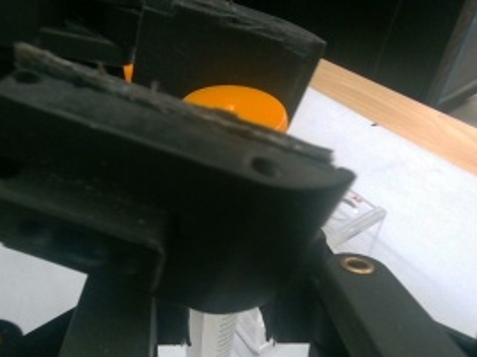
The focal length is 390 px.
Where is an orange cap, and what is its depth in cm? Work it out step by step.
Pixel: (245, 102)
Opposite edges: (201, 88), (285, 115)
Apparent size = √((285 - 201)² + (115 - 88)²) = 88 px
Actual size ≈ 1.9 cm
Distance from the camera = focal length · actual size / apparent size = 390 · 1.9 / 88 = 8.4 cm
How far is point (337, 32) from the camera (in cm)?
126.9
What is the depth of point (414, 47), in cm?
122.1
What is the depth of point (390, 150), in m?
0.346
